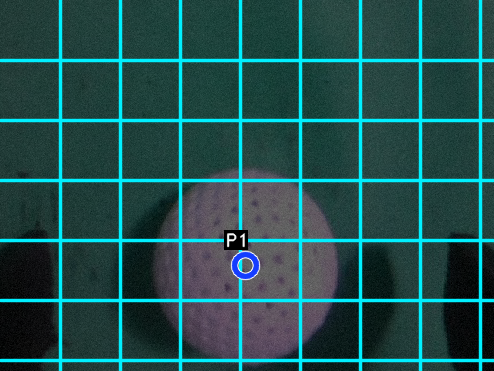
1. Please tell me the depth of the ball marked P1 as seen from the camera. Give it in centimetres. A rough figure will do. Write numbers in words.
eleven centimetres
